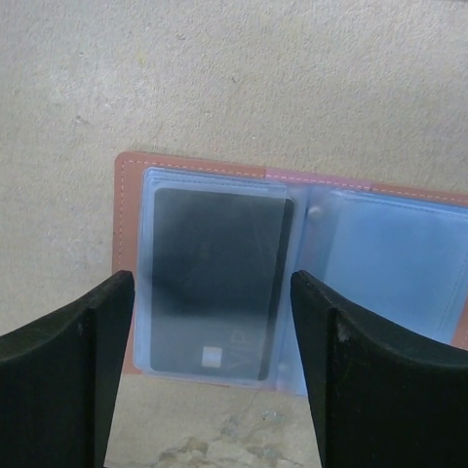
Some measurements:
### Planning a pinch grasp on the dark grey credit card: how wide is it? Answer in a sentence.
That'd be about 5.6cm.

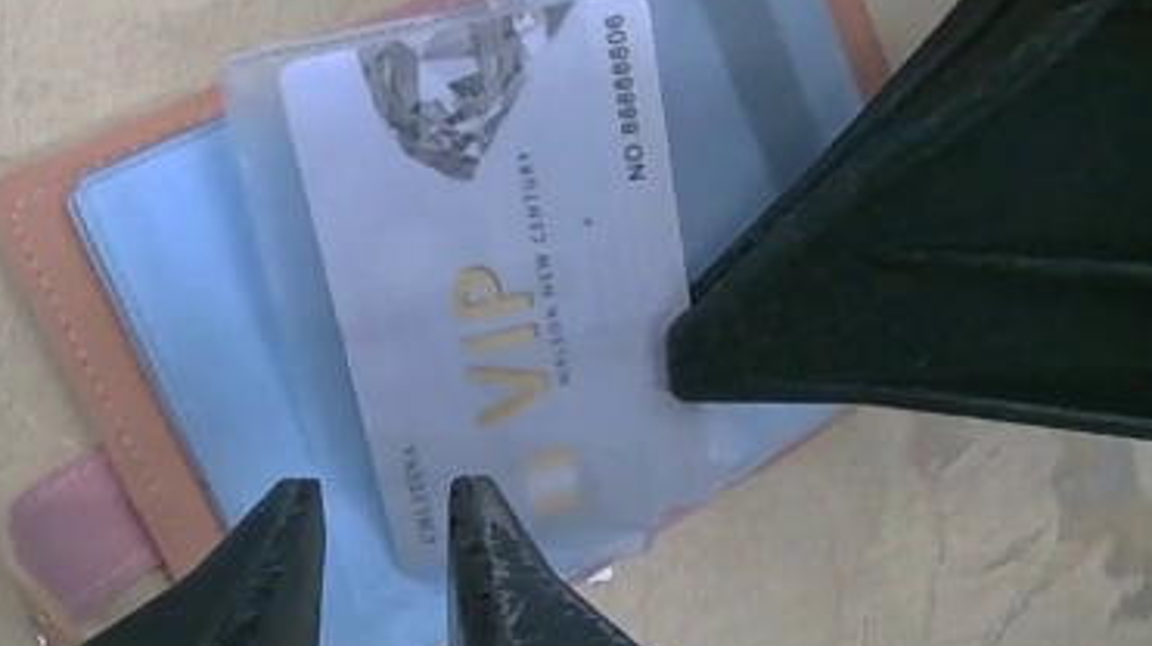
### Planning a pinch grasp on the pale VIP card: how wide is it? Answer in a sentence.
That'd be about 5.5cm.

